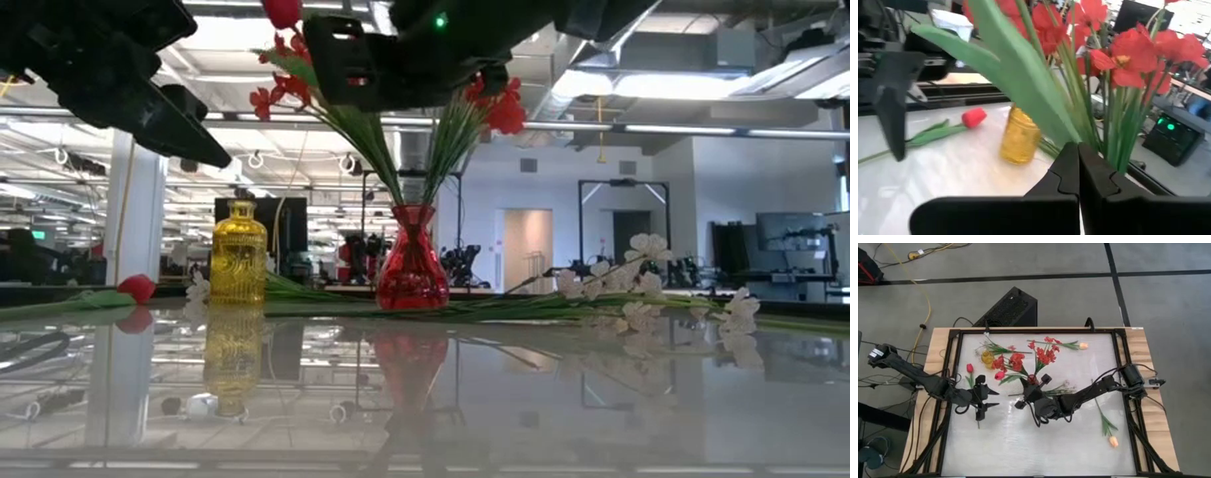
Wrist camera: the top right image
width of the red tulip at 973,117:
33 millimetres
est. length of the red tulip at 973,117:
46 millimetres
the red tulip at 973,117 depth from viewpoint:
405 millimetres
